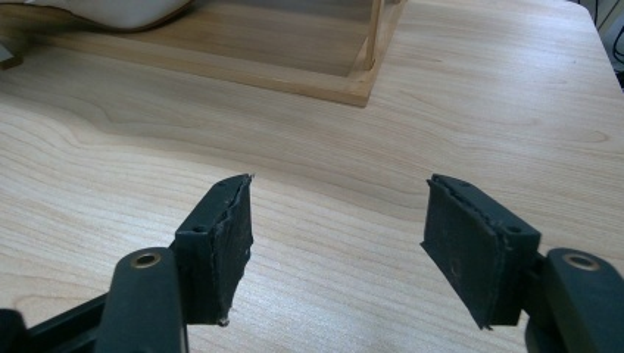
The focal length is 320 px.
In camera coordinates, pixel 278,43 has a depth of 286 millimetres.
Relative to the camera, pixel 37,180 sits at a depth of 191 millimetres.
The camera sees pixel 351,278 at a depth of 148 millimetres.
